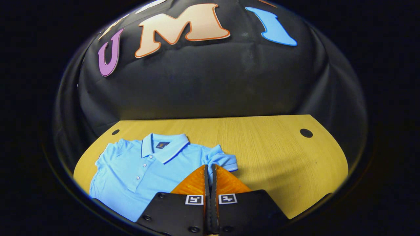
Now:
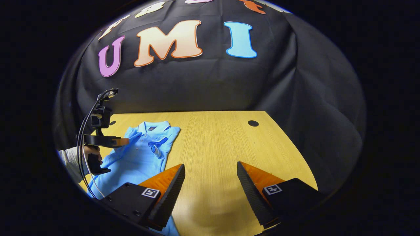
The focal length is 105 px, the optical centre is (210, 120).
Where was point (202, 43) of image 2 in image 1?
[226, 25]
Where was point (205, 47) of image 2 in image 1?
[232, 29]
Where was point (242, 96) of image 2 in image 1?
[286, 96]
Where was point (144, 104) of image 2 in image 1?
[152, 107]
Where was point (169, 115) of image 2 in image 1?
[187, 122]
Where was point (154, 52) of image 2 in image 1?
[161, 37]
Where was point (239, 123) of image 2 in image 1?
[289, 133]
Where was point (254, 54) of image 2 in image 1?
[294, 42]
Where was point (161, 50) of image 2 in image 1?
[171, 33]
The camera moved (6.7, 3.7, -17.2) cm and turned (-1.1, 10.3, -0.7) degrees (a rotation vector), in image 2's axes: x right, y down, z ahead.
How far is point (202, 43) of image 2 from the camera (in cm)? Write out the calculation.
Match in image 1: (226, 25)
Lens distortion: too large to triangulate
Estimated depth ≈ 36.7 cm
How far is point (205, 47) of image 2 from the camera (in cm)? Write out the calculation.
Match in image 1: (232, 29)
Lens distortion: too large to triangulate
Estimated depth ≈ 38.2 cm
